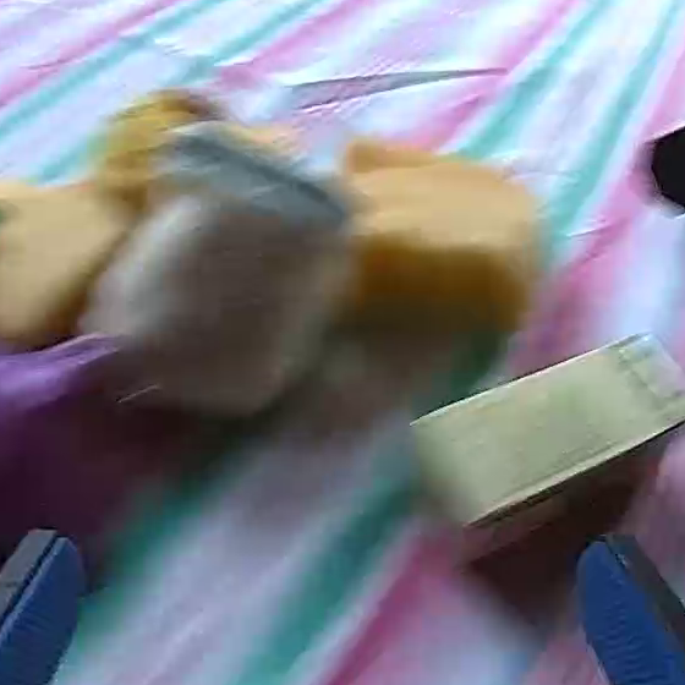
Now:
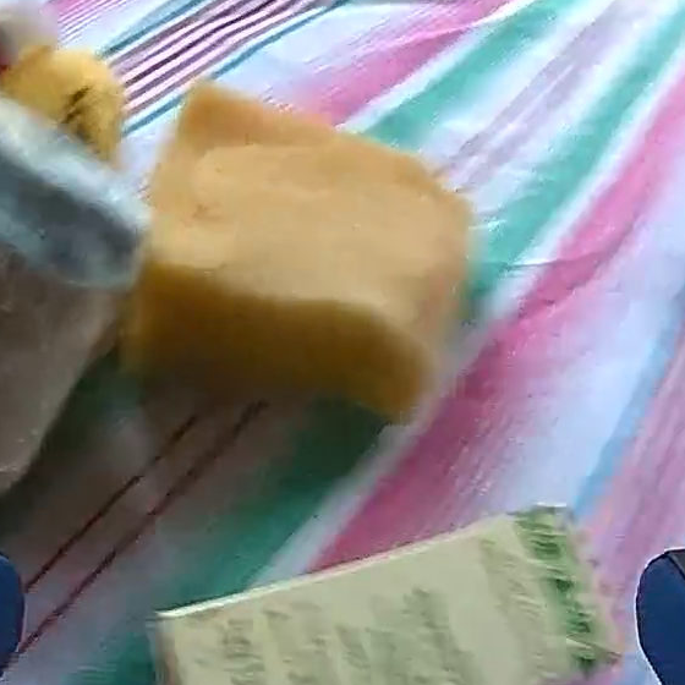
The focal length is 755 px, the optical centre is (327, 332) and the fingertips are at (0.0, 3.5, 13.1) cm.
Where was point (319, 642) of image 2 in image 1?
[521, 417]
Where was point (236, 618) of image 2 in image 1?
[467, 411]
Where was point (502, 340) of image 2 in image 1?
[571, 281]
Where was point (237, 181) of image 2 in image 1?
[388, 187]
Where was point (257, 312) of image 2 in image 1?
[427, 256]
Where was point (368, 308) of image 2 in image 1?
[495, 247]
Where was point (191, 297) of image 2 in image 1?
[384, 255]
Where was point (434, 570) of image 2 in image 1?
[578, 373]
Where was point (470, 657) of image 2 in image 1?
[613, 418]
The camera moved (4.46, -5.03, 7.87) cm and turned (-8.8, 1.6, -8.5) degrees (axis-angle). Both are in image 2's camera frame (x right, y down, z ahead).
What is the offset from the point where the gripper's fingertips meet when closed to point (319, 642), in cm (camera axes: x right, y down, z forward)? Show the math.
In image 1: (521, 417)
Lens distortion: large, but it has little effect on this depth
With the camera's turn undone = (521, 417) rotated by (8.8, -1.6, 8.5) degrees = (491, 327)
Disparity in y = 327 − 642 = -315 px
Pixels from centre = 327 − 332 = -5 px
Depth = (focal length × move down − pixels from centre × move ahead) ÷ disparity = (755 × (-5.03) − (-5) × 7.87) ÷ (-315) = (-3797.65 − (-39.35)) ÷ (-315) = -3758.3 ÷ (-315) = 11.9 cm
Right of the camera ≈ -0.1 cm
Down from the camera ≈ 5.2 cm
Offset = (right, down, depth) − fingertips = (-0.1, 5.2, 11.9) − (0.0, 3.5, 13.1) = (-0.1, 1.7, -1.2) cm
Would the fingertips close on that exact spot? maybe
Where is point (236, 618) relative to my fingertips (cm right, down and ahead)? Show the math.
In image 1: (467, 411)
Lens distortion: large, but it has little effect on this depth
With the camera's turn undone = (467, 411) rotated by (8.8, -1.6, 8.5) degrees = (440, 313)
Disparity in y = 313 − 618 = -305 px
Pixels from centre = 313 − 332 = -19 px
Depth = (focal length × move down − pixels from centre × move ahead) ÷ disparity = (755 × (-5.03) − (-19) × 7.87) ÷ (-305) = (-3797.65 − (-149.53)) ÷ (-305) = -3648.12 ÷ (-305) = 12.0 cm
Right of the camera ≈ -1.5 cm
Down from the camera ≈ 4.8 cm
Offset = (right, down, depth) − fingertips = (-1.5, 4.8, 12.0) − (0.0, 3.5, 13.1) = (-1.5, 1.3, -1.1) cm
Would the fingertips close on that exact spot? maybe
